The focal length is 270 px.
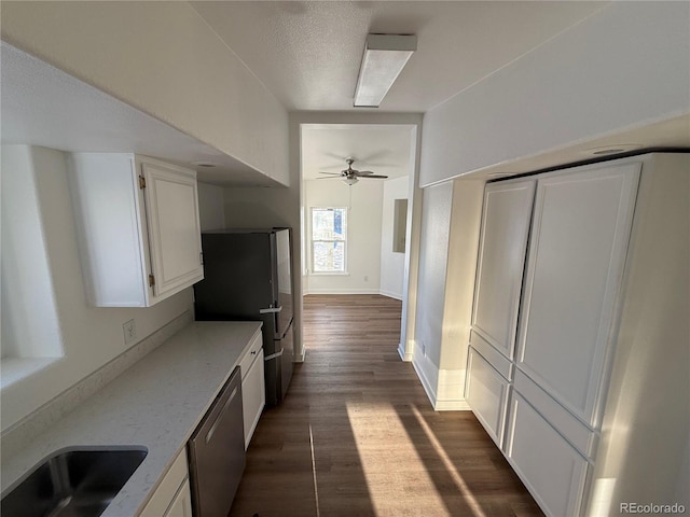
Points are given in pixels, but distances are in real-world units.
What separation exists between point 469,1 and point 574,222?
45.3 inches

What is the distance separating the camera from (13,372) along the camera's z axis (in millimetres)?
1130

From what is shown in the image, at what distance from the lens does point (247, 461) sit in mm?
2023

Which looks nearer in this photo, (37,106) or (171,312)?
(37,106)

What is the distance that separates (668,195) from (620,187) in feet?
0.49

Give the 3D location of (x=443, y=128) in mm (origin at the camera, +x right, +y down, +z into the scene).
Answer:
(864, -1137, 2400)

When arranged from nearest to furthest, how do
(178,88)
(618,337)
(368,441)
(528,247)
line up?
1. (178,88)
2. (618,337)
3. (528,247)
4. (368,441)

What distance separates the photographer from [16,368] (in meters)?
1.15

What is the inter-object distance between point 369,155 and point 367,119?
1351 millimetres

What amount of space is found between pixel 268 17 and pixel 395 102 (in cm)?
148

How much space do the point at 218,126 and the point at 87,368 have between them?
1364 mm

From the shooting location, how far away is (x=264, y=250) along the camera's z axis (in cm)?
223

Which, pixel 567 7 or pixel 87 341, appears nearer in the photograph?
pixel 567 7

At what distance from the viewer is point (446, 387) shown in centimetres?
256

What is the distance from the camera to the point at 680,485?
1278 mm

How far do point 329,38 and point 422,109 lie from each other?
5.16 ft

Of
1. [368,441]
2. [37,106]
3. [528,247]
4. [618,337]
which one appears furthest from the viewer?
[368,441]

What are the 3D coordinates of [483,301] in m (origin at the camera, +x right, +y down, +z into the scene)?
(1.16, 0.36, 2.29)

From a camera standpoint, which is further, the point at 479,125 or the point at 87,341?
the point at 479,125

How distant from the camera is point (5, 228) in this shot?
1.16 meters

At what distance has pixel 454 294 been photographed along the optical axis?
2424mm

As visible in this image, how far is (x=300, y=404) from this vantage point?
103 inches

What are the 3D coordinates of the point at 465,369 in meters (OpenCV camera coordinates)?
(1.11, 1.03, 2.52)
